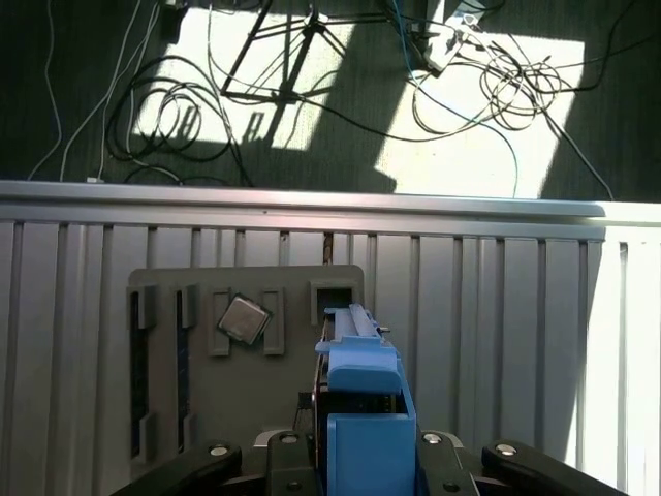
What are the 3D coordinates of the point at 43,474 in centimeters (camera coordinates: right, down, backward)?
(-25.3, 19.6, -35.7)

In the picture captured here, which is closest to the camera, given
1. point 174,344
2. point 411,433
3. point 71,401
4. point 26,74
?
point 411,433

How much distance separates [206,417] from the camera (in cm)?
35.3

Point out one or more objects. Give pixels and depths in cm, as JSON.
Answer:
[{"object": "bright blue plastic bracket", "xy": [364, 420], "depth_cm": 10.3}, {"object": "square processor chip", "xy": [243, 319], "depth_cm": 34.7}, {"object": "grey fixture plate", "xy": [177, 414], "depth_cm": 33.7}]

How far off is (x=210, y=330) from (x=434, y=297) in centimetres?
20.1

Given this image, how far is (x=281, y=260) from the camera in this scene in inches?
14.66

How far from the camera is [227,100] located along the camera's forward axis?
1.219 meters

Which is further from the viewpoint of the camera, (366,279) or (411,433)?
(366,279)

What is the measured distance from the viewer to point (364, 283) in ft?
1.205

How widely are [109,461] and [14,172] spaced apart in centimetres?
119.2

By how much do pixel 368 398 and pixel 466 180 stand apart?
4.030ft

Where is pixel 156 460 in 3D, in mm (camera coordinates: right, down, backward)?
(-148, 176, -344)

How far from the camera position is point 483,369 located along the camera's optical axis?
373 millimetres

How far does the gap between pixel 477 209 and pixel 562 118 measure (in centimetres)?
111.2

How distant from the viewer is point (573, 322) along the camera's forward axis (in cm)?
37.7

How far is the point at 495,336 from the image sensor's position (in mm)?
375

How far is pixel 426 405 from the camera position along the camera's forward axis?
370mm

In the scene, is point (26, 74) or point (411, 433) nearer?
point (411, 433)
